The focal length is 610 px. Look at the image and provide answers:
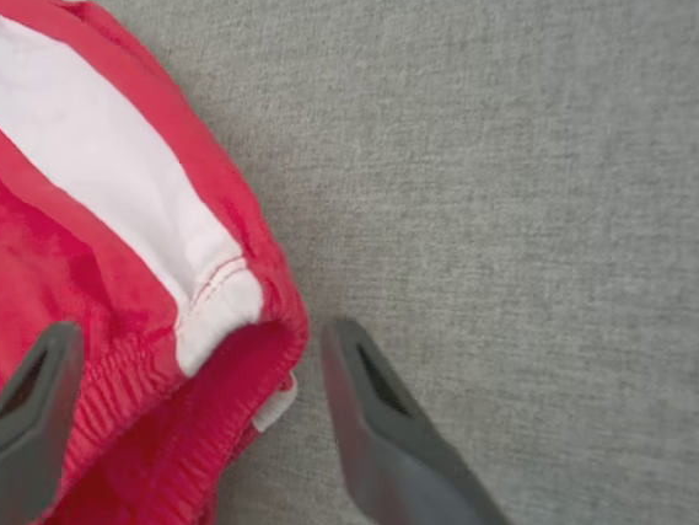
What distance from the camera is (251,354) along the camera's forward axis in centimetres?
13.8

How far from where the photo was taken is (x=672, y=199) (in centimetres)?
14.4

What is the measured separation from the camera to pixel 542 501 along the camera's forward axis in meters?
0.136

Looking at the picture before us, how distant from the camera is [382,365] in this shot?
0.101 m

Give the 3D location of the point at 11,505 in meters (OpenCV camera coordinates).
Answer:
(-0.041, 0.031, 0.067)

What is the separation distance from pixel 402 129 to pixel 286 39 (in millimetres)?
51

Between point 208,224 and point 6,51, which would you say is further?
point 6,51

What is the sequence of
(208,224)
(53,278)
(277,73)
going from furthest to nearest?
(277,73), (53,278), (208,224)

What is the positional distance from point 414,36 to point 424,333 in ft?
0.266

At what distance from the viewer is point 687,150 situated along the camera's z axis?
0.479ft

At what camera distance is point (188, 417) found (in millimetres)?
133

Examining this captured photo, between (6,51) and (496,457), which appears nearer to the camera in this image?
(496,457)

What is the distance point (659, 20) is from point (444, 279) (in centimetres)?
7.3

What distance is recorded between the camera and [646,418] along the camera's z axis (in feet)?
0.441

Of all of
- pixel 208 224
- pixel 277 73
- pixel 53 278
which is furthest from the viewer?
pixel 277 73

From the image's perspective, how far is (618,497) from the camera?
0.434 ft

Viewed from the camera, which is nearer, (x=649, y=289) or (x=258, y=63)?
(x=649, y=289)

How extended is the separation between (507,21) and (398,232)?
59mm

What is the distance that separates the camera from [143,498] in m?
0.130

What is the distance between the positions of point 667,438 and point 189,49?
0.170 meters

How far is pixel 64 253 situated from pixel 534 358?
4.84 inches

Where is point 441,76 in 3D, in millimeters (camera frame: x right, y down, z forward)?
(22, -47, 169)

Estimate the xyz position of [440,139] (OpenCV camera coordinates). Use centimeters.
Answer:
(2.1, -3.0, 16.4)
